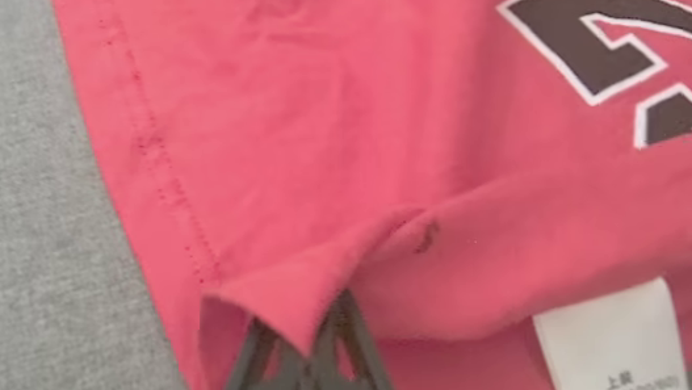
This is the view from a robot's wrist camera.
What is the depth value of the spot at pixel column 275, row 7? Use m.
0.182 m or so.

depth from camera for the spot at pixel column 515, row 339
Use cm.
Maybe 13.5 cm.

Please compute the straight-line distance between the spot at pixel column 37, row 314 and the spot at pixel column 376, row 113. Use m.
roughly 0.096 m

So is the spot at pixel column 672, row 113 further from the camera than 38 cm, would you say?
No

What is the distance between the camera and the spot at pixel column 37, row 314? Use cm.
It's about 13.9 cm away.

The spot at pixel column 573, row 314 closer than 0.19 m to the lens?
Yes

